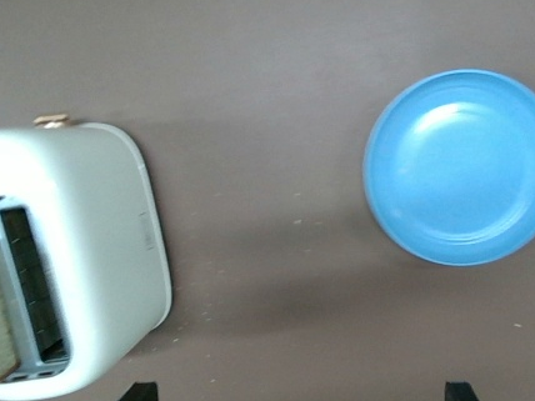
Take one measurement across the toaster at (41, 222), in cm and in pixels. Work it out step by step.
True size ≈ 21.1 cm
Edge pixels: (19, 127), (81, 386)
Apparent size = √((81 − 19)² + (386 − 127)²) = 266 px
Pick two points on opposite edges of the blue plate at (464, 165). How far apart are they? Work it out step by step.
True size ≈ 19.7 cm
Edge pixels: (465, 70), (465, 264)
Apparent size = 264 − 70 = 194 px
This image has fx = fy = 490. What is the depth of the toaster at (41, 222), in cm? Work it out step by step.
Distance from the camera = focal length × true size ÷ apparent size = 490 × 21.1 ÷ 266 = 38.9 cm
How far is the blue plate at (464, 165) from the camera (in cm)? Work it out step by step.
Distance from the camera = focal length × true size ÷ apparent size = 490 × 19.7 ÷ 194 = 49.8 cm
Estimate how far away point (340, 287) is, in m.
0.54
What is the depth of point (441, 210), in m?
0.51
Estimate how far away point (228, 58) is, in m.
0.50
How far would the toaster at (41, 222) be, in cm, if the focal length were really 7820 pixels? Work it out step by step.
Distance from the camera = focal length × true size ÷ apparent size = 7820 × 21.1 ÷ 266 = 620.3 cm
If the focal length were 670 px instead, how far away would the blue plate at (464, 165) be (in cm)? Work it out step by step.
Distance from the camera = focal length × true size ÷ apparent size = 670 × 19.7 ÷ 194 = 68.0 cm
